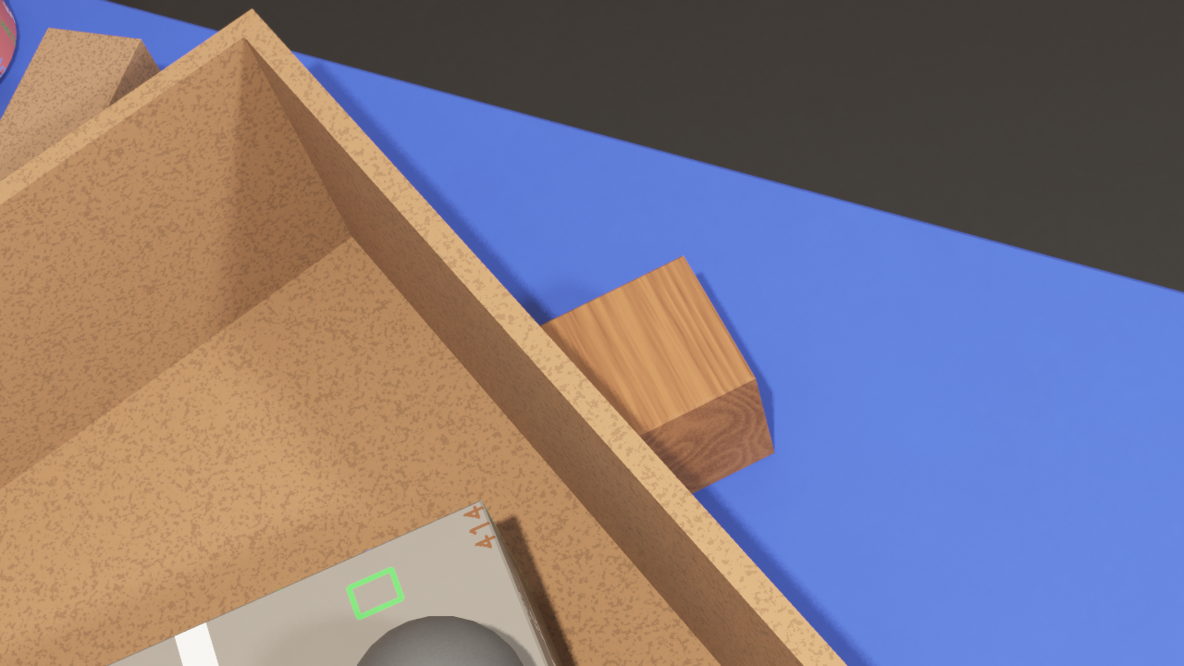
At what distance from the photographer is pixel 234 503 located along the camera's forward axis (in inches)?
26.88

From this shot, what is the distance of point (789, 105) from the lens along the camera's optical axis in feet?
5.036

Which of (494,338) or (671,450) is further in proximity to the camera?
(671,450)

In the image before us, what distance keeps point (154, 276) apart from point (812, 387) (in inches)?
8.95

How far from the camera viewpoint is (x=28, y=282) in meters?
0.646

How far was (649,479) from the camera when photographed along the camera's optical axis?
0.524m

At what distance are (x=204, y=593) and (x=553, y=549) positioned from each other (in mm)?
120

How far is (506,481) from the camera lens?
26.24 inches

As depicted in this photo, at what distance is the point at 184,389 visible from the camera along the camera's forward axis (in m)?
0.711

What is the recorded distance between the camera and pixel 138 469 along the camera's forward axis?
697 mm

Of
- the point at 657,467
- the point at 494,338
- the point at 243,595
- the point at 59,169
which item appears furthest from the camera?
the point at 243,595

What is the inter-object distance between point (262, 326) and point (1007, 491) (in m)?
0.271

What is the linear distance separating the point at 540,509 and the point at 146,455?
147mm

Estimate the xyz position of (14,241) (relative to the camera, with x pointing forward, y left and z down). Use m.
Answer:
(0.630, 0.183, -0.029)

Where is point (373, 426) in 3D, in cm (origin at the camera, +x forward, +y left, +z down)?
(68.8, 7.6, 3.2)

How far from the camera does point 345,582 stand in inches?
22.86

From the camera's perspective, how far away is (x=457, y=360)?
2.279 feet

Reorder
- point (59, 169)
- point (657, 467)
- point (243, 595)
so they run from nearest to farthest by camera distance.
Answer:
point (657, 467), point (59, 169), point (243, 595)

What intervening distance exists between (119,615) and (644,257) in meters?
0.218

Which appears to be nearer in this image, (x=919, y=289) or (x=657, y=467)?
(x=657, y=467)

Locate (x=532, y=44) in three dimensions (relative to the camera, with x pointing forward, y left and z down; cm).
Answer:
(161.6, 4.9, -23.4)

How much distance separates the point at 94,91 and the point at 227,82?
7.6 cm

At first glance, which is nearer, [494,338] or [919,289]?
[494,338]
